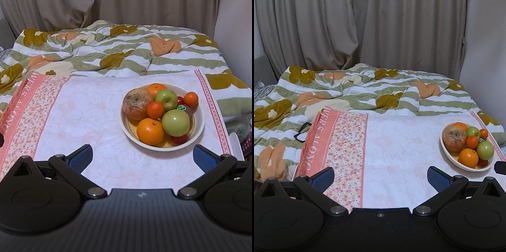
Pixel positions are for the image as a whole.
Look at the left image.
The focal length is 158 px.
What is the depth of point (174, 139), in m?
0.327
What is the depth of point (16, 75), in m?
0.833
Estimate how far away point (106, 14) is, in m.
1.299
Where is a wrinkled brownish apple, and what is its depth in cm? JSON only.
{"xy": [137, 103], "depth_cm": 33.7}
